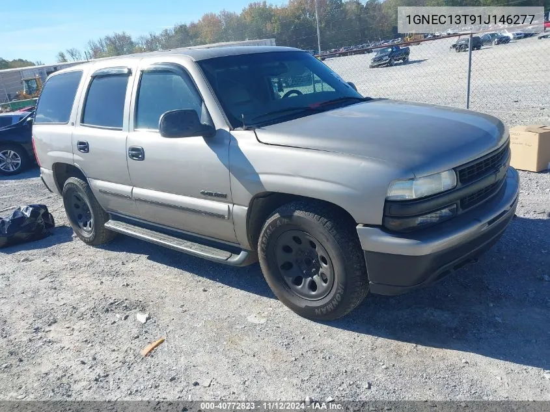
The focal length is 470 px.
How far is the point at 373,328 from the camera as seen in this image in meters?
3.36

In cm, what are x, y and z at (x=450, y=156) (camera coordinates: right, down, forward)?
(108, -31, 291)

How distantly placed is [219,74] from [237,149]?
31.6 inches

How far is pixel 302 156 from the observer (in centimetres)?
310

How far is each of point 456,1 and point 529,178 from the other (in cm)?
3707

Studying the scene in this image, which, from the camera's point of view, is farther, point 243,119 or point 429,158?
point 243,119

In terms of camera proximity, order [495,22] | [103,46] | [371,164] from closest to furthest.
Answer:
[371,164] < [495,22] < [103,46]

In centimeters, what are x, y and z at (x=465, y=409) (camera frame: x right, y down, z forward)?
(102, 109, 253)

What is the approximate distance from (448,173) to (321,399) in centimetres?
155

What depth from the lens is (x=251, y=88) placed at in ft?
12.8

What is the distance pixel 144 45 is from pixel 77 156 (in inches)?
2009

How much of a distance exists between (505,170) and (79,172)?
432 centimetres

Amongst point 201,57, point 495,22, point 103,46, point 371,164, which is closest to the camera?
point 371,164

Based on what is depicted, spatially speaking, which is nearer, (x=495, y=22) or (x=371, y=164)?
(x=371, y=164)

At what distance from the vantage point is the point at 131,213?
183 inches

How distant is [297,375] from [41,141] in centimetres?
428

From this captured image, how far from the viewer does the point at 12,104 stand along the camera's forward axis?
31125mm

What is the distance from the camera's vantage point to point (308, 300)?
11.3 ft

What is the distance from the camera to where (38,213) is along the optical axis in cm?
599

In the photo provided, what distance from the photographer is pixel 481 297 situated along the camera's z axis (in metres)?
3.53

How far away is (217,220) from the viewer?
148 inches

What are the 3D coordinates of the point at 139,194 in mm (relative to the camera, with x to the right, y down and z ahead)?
(-1245, -102, 4340)

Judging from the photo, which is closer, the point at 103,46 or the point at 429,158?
the point at 429,158
